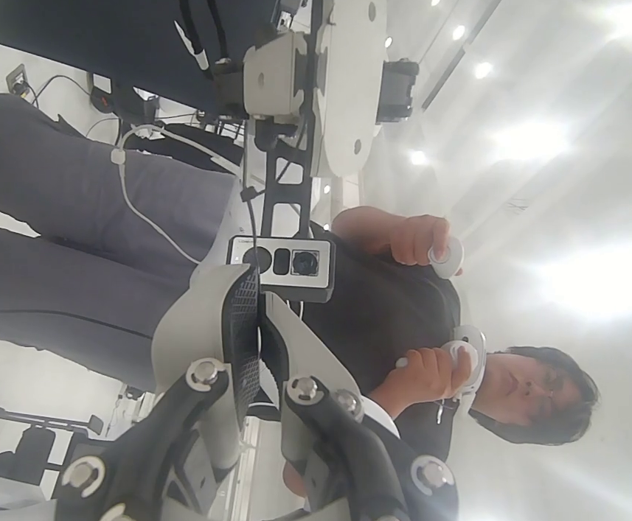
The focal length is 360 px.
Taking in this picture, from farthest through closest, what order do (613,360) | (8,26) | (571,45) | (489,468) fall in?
(571,45) > (489,468) > (613,360) > (8,26)

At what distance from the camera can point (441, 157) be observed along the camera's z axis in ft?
17.467

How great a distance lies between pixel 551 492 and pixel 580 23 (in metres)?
4.395

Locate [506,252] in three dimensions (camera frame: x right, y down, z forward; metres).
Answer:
(1.881, -0.070, 3.798)

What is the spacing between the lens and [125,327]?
1.793 feet

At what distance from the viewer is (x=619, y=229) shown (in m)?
2.908

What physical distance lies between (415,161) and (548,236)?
274.8 cm

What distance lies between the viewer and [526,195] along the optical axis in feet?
12.606

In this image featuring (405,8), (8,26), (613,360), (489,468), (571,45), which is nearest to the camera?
(8,26)

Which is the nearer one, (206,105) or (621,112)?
(206,105)

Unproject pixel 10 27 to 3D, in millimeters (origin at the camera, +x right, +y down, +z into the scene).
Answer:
(-508, -400, 533)

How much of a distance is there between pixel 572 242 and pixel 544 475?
6.210ft

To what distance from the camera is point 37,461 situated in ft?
4.162

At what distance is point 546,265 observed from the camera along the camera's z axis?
335.9 cm

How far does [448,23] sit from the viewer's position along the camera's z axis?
5.866 metres

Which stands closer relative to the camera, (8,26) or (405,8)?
(8,26)

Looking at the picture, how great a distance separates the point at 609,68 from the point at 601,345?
250.1 centimetres

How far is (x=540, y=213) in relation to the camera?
142.10 inches

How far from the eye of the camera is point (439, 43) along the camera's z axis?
6041 mm

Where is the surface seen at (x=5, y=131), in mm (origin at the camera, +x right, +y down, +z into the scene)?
(-535, -231, 546)

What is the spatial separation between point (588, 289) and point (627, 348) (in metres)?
0.542

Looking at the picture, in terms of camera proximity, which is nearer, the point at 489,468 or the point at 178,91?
the point at 178,91

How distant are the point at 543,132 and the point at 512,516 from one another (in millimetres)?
3576
